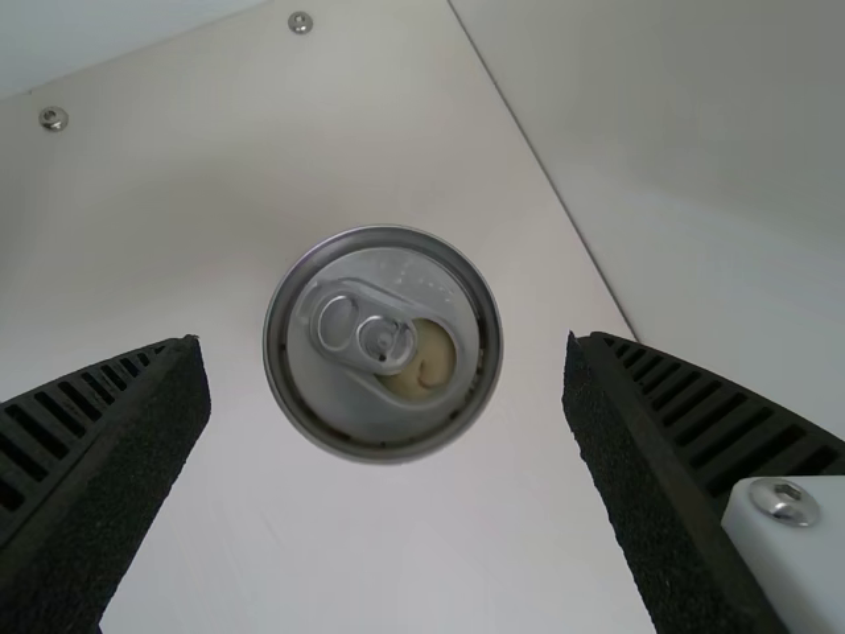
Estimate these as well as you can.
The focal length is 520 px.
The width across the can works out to 12.1 centimeters.
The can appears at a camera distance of 26.5 centimeters.
